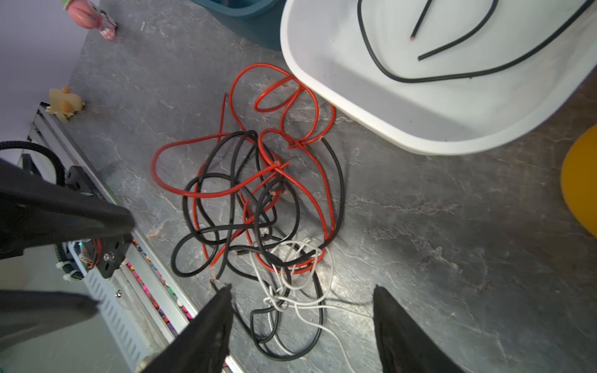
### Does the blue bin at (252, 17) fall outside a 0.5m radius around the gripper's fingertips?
No

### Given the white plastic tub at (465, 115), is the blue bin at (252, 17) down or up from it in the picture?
Up

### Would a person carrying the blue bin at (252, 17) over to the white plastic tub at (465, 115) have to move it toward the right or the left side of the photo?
Right

